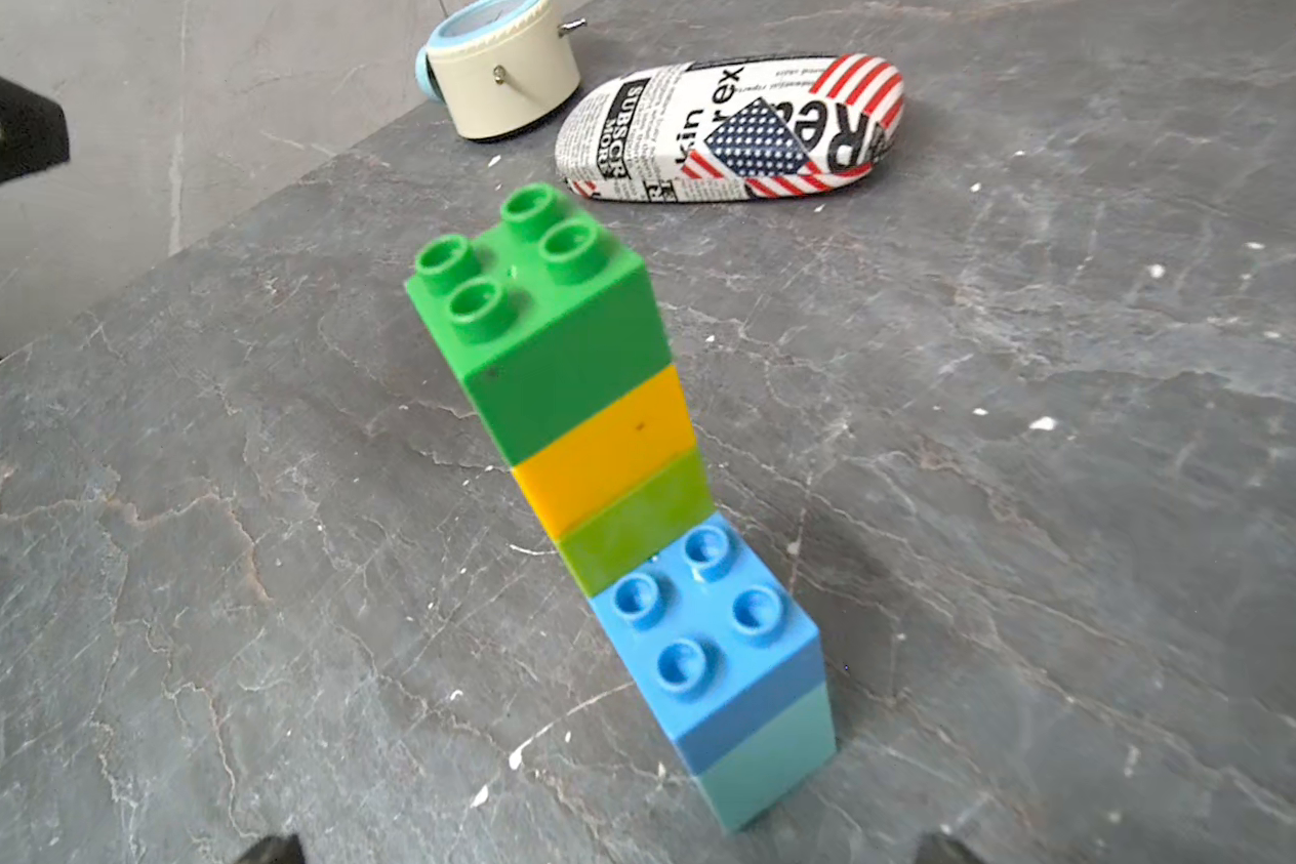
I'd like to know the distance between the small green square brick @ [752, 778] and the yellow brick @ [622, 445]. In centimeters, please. 7.2 centimetres
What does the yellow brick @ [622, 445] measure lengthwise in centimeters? 3.0 centimetres
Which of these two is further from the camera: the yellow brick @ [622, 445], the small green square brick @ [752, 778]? the small green square brick
